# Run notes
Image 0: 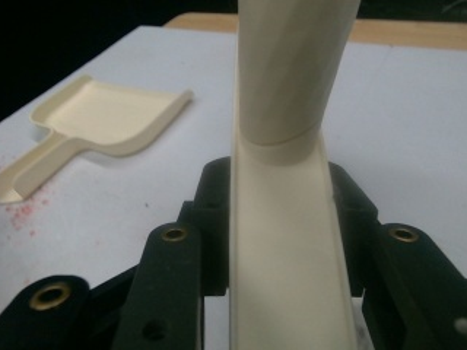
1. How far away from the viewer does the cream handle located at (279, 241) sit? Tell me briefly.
7.7 cm from the camera.
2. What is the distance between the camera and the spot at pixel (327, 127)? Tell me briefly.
Depth: 26.3 cm.
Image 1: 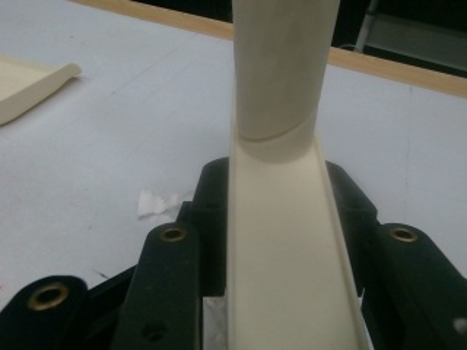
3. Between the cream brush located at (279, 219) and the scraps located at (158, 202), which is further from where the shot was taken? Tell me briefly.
The farther one is the scraps.
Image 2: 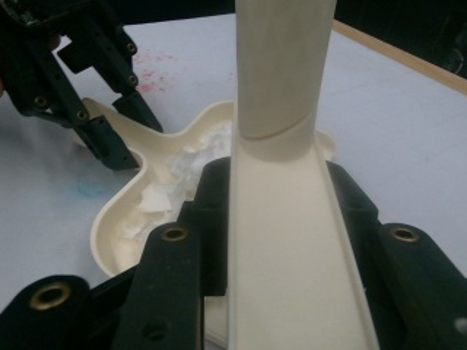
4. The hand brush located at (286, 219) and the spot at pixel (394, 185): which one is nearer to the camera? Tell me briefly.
Should be the hand brush located at (286, 219).
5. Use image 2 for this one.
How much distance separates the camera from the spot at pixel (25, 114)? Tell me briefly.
That's 17.8 cm.
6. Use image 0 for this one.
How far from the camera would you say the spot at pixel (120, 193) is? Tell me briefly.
26.7 cm or so.
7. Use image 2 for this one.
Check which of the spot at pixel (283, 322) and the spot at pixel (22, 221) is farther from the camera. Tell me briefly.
The spot at pixel (22, 221) is farther.
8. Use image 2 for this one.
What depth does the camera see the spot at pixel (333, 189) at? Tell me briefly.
Somewhere near 9.0 cm.
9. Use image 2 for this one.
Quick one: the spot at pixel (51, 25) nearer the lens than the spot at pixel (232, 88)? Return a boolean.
True
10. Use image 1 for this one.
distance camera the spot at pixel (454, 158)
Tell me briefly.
Close to 23.4 cm.
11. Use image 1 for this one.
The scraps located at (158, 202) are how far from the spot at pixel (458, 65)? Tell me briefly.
It's about 163.6 cm.
